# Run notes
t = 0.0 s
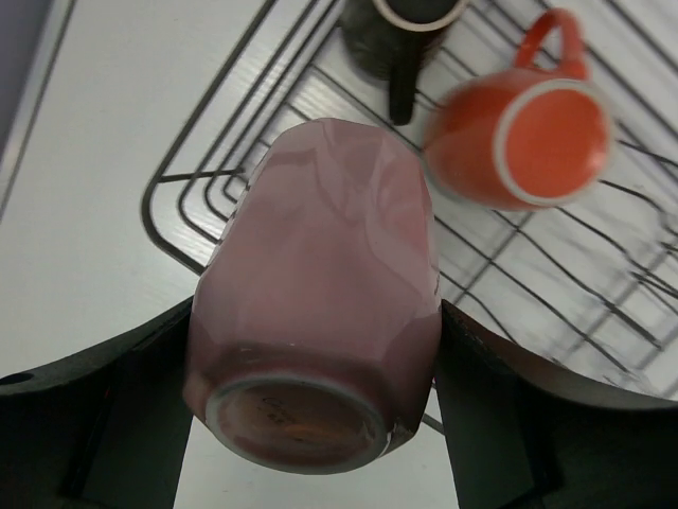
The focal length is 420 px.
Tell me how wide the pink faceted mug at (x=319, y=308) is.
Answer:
6.8 cm
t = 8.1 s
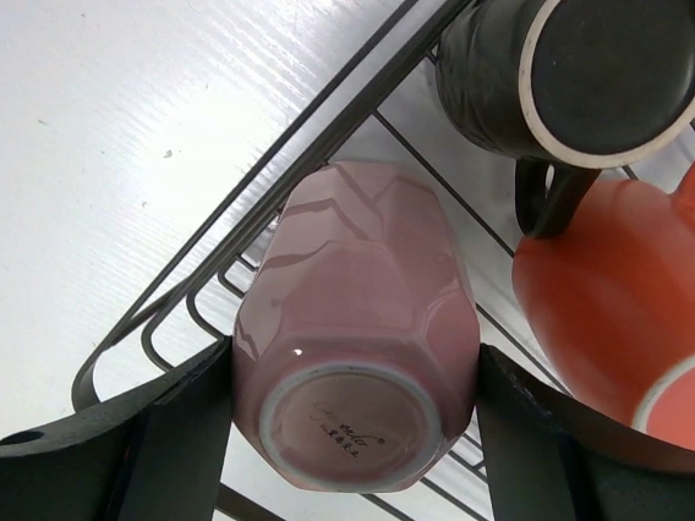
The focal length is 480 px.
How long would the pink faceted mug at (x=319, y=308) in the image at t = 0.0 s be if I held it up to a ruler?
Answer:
11.8 cm
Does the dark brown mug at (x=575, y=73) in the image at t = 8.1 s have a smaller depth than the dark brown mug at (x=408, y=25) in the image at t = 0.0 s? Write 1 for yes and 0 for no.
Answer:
1
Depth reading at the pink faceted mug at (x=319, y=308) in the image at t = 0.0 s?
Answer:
10.0 cm
